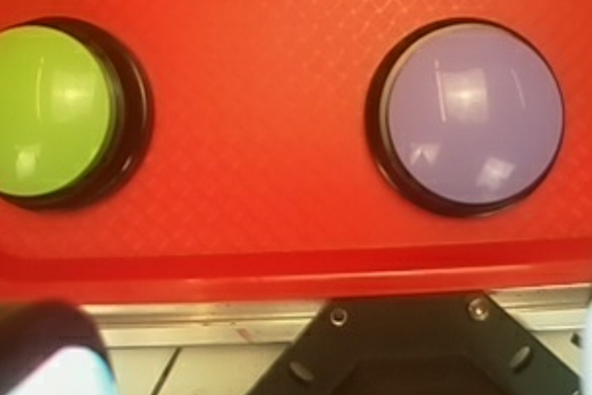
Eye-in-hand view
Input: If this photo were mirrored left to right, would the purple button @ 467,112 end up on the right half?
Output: No.
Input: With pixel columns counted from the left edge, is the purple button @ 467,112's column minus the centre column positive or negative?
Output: Positive.
